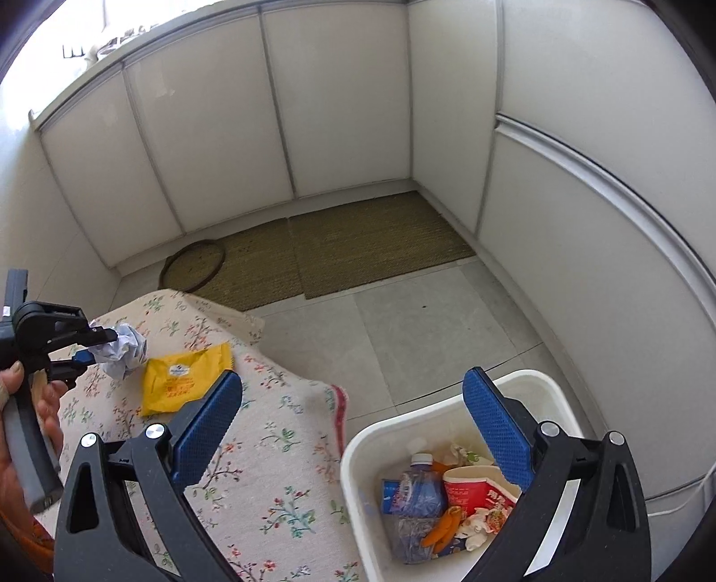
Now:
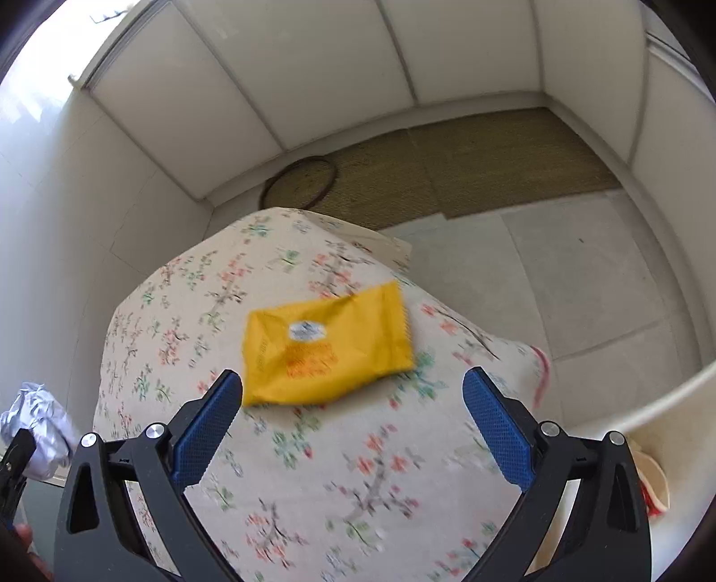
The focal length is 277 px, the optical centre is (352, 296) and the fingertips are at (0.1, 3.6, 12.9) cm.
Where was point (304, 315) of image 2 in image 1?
[178, 361]
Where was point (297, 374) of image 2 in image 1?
[172, 394]
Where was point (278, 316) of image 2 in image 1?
[163, 361]
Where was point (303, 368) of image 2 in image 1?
[175, 391]
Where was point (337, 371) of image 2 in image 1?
[193, 392]
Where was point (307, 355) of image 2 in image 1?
[178, 383]
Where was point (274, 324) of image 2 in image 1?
[161, 366]
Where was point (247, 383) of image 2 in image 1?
[144, 401]
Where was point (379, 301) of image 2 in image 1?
[219, 353]
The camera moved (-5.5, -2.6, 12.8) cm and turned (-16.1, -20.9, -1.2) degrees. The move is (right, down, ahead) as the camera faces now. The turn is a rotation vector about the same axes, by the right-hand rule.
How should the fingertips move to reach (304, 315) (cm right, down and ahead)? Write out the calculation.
In image 1: (178, 361)
Lens distortion: too large to triangulate
Depth by eye ≈ 19.2 cm
Right of the camera = (x - centre x) · depth / focal length = (304 - 352) · 19.2 / 277 = -3.3 cm
Down from the camera = (y - centre y) · depth / focal length = (315 - 296) · 19.2 / 277 = 1.3 cm
From the fingertips = (right, down, depth) - fingertips = (-3.3, 1.3, 19.2) - (0.1, 3.6, 12.9) = (-3.4, -2.3, 6.3) cm
Would the fingertips close on that exact spot? no
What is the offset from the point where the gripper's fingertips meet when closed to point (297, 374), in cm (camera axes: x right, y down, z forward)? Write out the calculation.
In image 1: (172, 394)
Lens distortion: too large to triangulate
Depth by eye ≈ 17.4 cm
Right of the camera ≈ -3.6 cm
Down from the camera ≈ 5.1 cm
From the fingertips = (right, down, depth) - fingertips = (-3.6, 5.1, 17.4) - (0.1, 3.6, 12.9) = (-3.7, 1.5, 4.5) cm
Would the fingertips close on that exact spot? no
